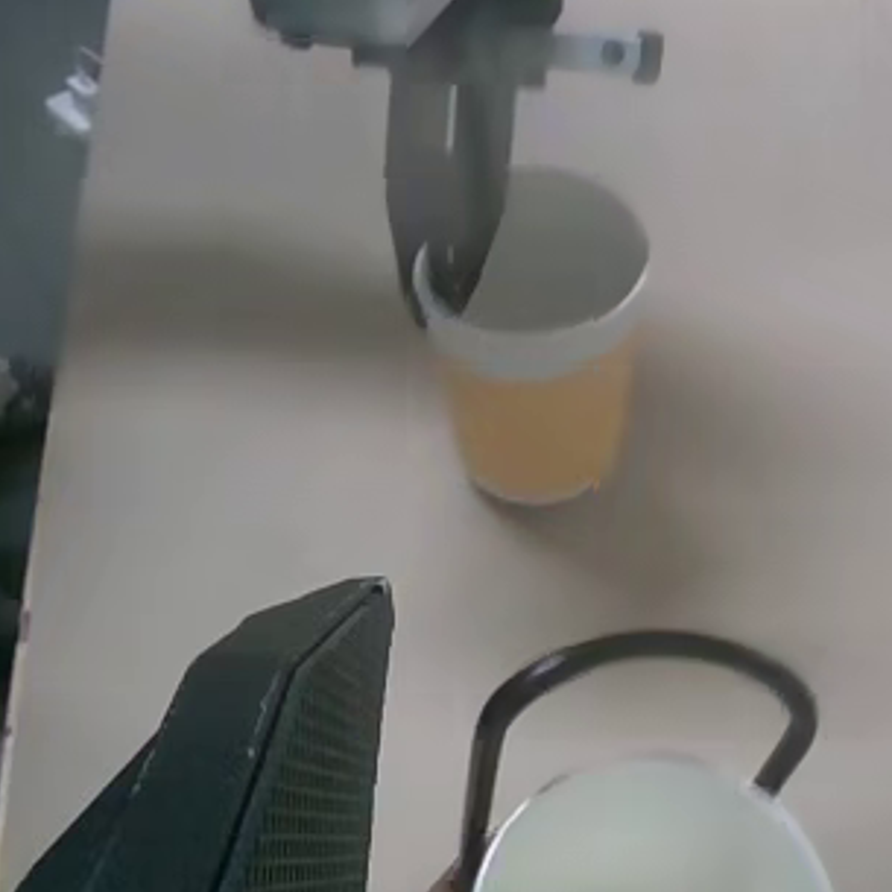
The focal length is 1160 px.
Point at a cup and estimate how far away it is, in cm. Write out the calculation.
Pixel: (539, 352)
Endpoints: (427, 322), (633, 350)
Span in the image = sqrt((633 - 427)**2 + (350 - 322)**2) = 208 px
Physical span ~ 6.1 cm
Distance from the camera = focal length * physical span / span in the image = 1160 * 6.1 / 208 = 34.0 cm
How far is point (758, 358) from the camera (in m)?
0.440
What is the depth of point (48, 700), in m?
0.331
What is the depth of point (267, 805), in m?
0.069
